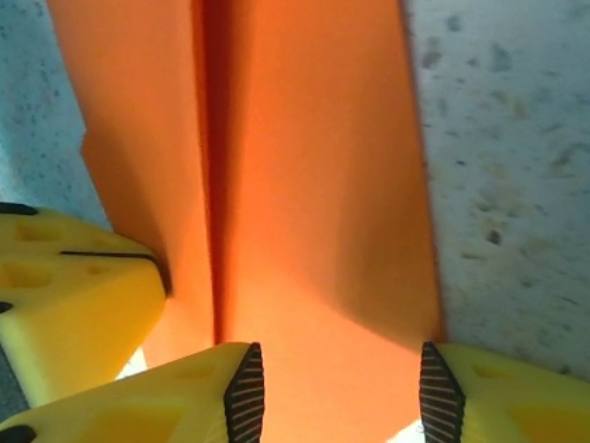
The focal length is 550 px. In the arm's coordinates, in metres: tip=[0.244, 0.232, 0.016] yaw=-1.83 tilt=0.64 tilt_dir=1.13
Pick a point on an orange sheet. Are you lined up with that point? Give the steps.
Orange sheet: pixel (305, 228)
Where the gripper would land if lowered straight down: (374, 338)
Offset right in the picture ≈ -0.015 m
Offset up in the picture ≈ 0.018 m
Picture right, in the arm's axes = (cos(yaw), sin(yaw)) = (cos(-1.83), sin(-1.83)) = (-0.256, -0.967)
Picture up, in the arm's axes = (-sin(yaw), cos(yaw)) = (0.967, -0.256)
Move = offset right × picture right + offset up × picture up = -0.015 × (-0.256, -0.967) + 0.018 × (0.967, -0.256) = (0.021, 0.010) m
Target = tip + move = (0.244, 0.232) + (0.021, 0.010) = (0.265, 0.242) m
Length of the move = √(0.021² + 0.010²) = 0.023 m
Lined up (within 0.02 m)? 0.023 ≥ 0.02, so no
